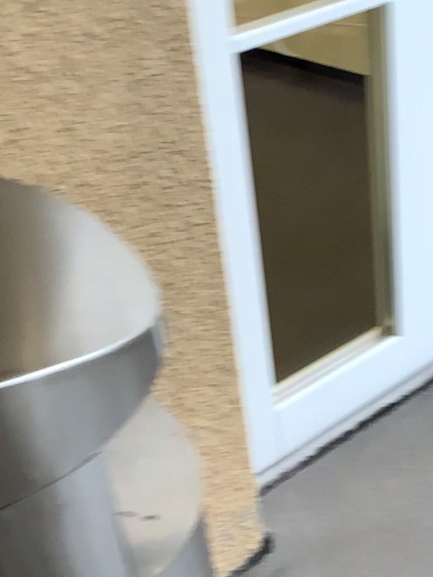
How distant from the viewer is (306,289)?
264 cm

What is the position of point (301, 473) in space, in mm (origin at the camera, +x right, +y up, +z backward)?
(180, -388, -2024)

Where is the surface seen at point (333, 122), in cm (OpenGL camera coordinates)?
(46, 65, -372)

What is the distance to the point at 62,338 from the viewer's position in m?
0.68

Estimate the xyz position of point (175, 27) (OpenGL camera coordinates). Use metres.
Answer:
(-0.06, 0.36, -1.33)

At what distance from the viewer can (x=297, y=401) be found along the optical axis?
1994 mm

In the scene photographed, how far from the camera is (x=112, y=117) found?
1.31 meters

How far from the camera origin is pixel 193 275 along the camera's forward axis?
150cm

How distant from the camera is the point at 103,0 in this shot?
4.07 feet

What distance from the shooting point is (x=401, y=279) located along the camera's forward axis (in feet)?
6.77

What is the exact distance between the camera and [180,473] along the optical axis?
90 centimetres

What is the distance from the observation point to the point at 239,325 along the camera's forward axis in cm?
166

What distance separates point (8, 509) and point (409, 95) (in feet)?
4.48
